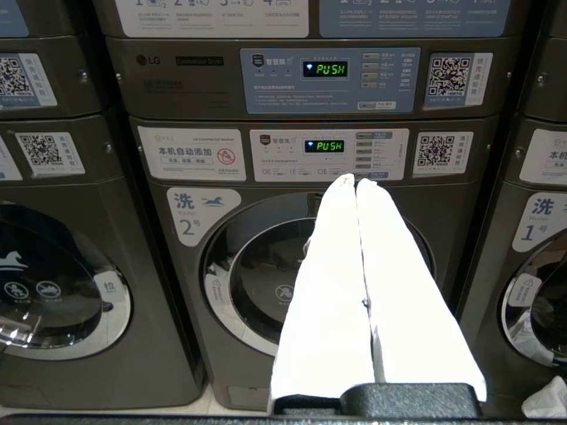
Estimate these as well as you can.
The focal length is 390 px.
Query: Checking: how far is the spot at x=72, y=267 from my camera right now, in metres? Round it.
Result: Its depth is about 0.96 metres.
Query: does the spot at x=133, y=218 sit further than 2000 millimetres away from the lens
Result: No
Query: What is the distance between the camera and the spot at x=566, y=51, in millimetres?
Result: It's roughly 572 millimetres from the lens.
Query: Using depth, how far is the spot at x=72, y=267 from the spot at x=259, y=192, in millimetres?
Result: The distance is about 514 millimetres.
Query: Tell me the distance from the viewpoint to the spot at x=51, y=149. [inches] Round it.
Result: Somewhere near 30 inches.
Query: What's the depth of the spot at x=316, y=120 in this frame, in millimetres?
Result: Depth: 673 millimetres.
